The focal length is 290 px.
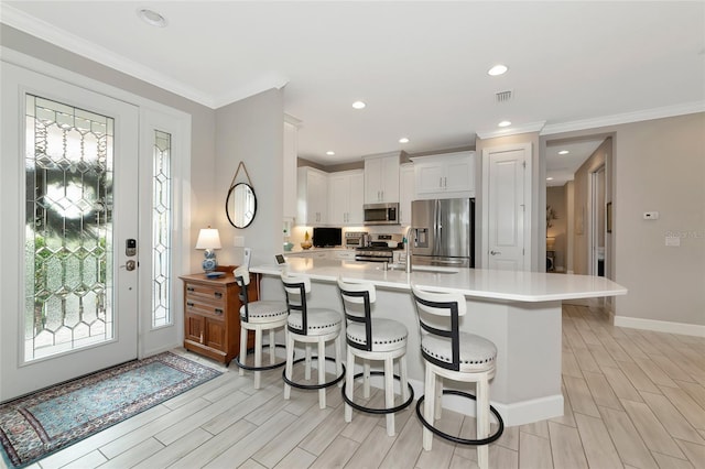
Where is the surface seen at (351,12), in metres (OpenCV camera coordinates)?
(0.00, -1.52, 2.02)

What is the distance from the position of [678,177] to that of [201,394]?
18.6 ft

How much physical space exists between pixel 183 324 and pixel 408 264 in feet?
8.15

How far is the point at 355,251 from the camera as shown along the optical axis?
5789 millimetres

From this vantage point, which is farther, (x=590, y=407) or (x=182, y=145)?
(x=182, y=145)

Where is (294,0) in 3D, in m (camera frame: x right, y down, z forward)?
(-0.38, -1.53, 1.92)

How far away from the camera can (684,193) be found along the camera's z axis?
358 cm

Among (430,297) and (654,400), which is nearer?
(430,297)

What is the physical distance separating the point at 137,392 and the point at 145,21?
2774 mm

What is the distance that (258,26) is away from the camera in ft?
7.13

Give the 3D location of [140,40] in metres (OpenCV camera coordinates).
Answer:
(-1.70, -1.56, 2.35)

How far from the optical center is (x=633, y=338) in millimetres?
3457

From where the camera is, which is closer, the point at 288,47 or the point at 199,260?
the point at 288,47

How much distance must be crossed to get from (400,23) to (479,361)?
2.30 meters

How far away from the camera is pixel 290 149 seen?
11.7ft

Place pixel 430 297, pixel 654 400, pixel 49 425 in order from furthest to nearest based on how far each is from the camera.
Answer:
pixel 654 400 → pixel 49 425 → pixel 430 297

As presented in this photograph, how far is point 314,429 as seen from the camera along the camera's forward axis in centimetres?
186

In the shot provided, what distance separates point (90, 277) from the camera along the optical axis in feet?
8.30

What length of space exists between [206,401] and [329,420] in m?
0.95

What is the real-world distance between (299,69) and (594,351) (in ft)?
13.6

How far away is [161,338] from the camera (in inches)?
118

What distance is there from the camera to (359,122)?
13.3ft

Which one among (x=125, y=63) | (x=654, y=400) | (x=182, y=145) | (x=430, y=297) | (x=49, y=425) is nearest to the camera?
(x=430, y=297)
